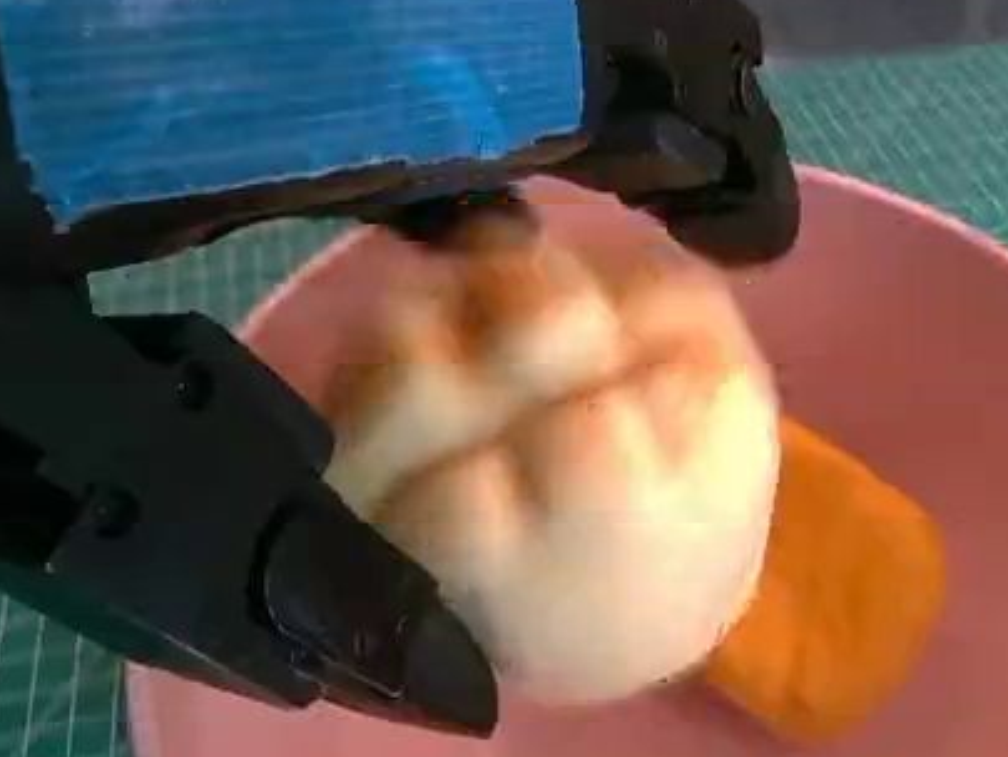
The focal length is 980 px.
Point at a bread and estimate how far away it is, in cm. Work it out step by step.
Position in the image: (832, 631)
Opposite edges: (791, 737), (873, 476)
Size in the image = √((873 - 791)² + (737 - 476)²) = 274 px
True size ≈ 6.0 cm
Distance = focal length · true size / size in the image = 980 · 6.0 / 274 = 21.5 cm
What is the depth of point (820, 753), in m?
0.22
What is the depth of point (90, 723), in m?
0.23
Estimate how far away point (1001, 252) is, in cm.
22.5
